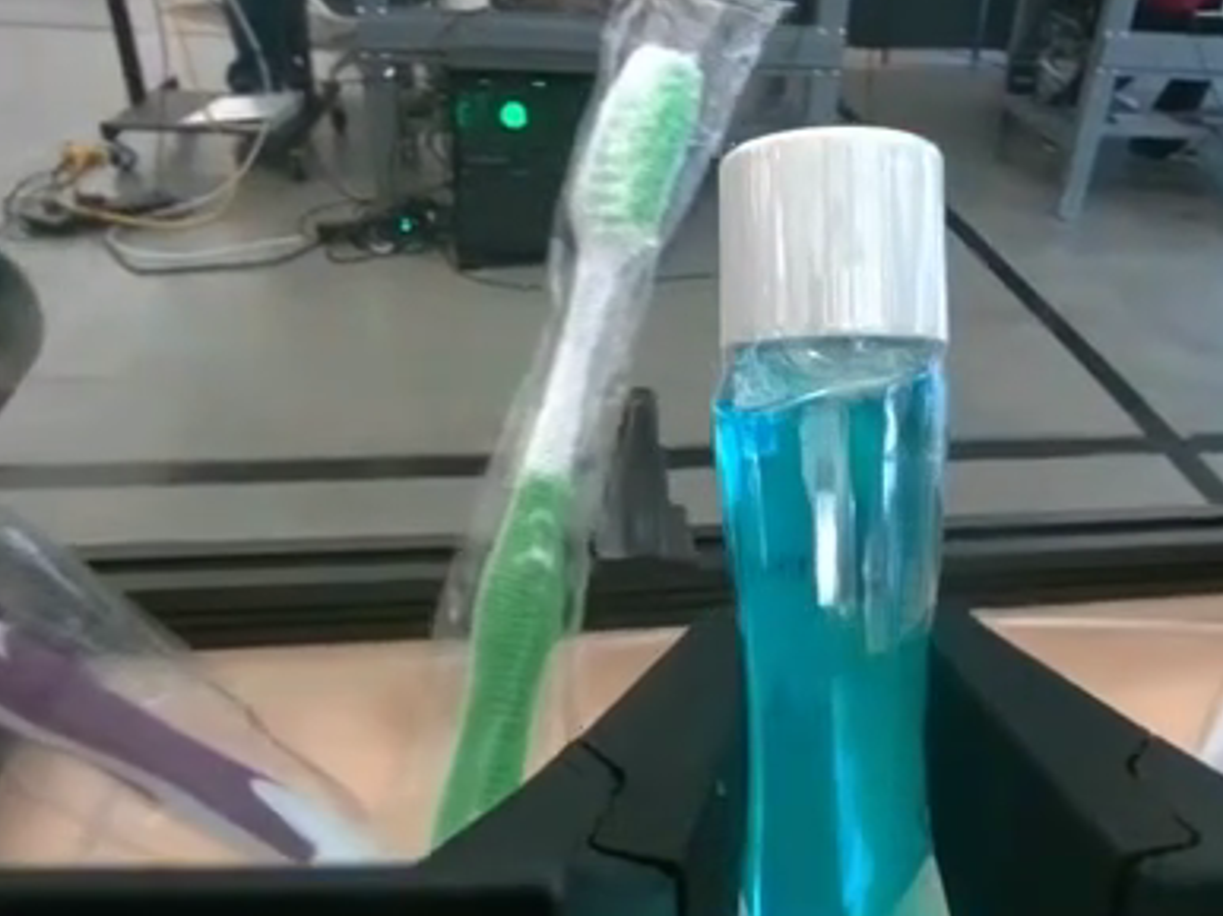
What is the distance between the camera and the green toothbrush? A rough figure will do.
6 in

